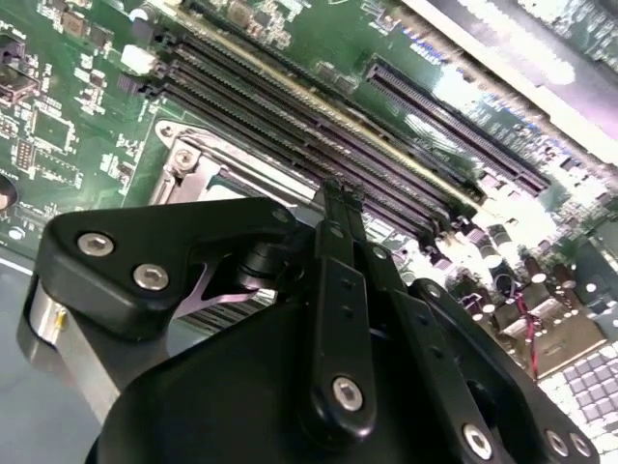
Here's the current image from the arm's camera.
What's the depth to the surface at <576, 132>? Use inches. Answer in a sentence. Along the camera's viewing axis, the surface at <576, 132> is 3.3in out.
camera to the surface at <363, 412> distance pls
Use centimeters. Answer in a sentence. Seen from the camera, the surface at <363, 412> lies at a depth of 6.1cm.
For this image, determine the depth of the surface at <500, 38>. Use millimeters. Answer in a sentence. The range from the camera to the surface at <500, 38> is 74mm.
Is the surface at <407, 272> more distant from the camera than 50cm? Nope.
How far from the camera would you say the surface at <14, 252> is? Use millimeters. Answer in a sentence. The z-distance from the camera to the surface at <14, 252> is 216mm.
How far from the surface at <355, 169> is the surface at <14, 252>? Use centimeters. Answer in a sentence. The surface at <14, 252> and the surface at <355, 169> are 19.8cm apart.
